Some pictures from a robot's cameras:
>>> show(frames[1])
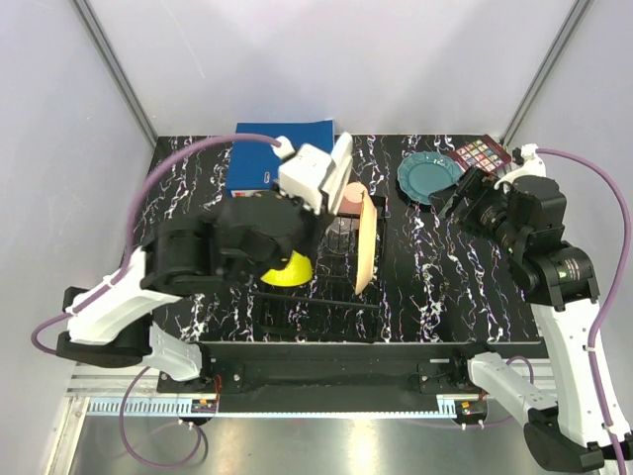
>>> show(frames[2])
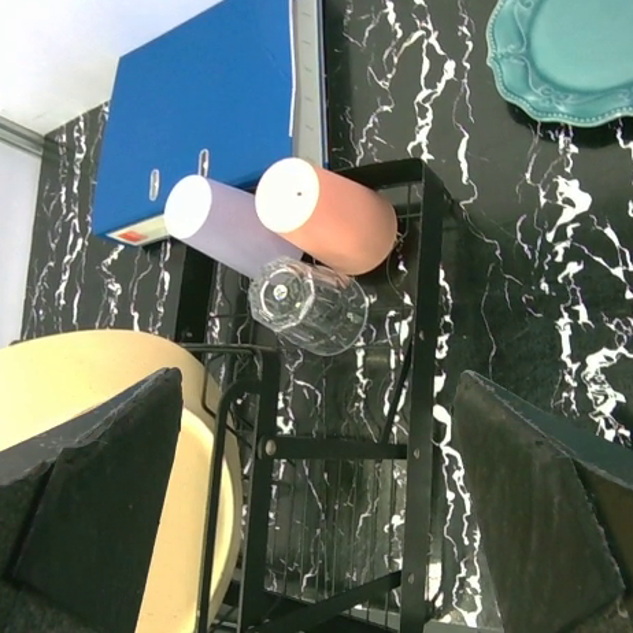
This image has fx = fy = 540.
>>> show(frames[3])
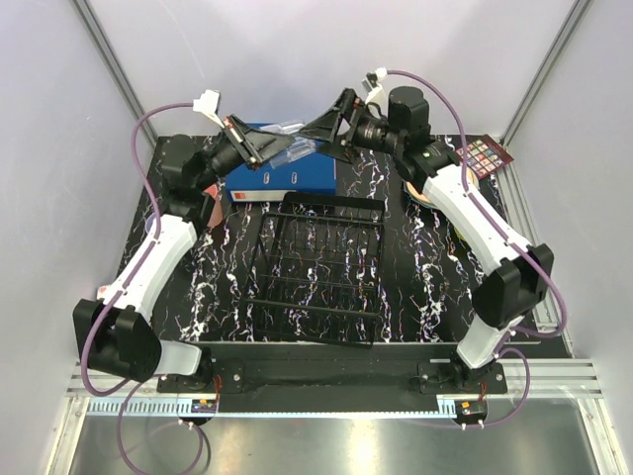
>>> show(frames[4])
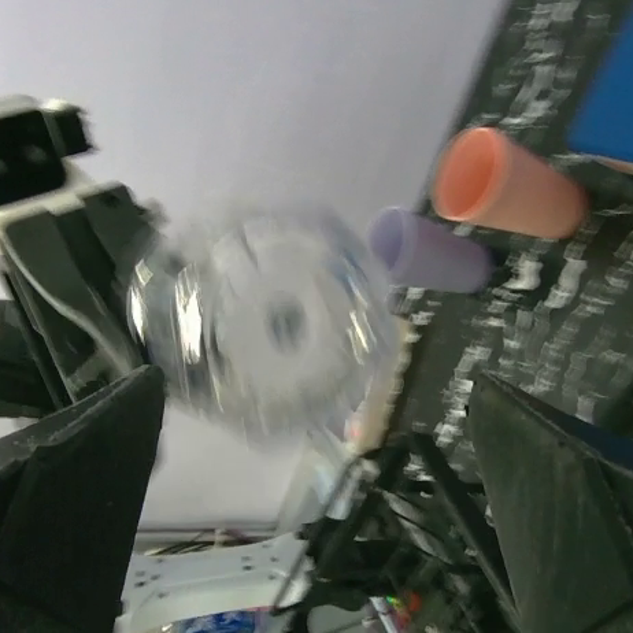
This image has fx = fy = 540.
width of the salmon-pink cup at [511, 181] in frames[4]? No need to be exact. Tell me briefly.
About 7cm.
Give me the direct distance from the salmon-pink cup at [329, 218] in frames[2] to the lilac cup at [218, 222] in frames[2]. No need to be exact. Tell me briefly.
Just about 11cm.
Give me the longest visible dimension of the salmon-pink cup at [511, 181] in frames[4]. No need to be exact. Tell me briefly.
Roughly 15cm at its longest.
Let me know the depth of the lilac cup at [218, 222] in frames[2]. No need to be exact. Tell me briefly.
About 48cm from the camera.
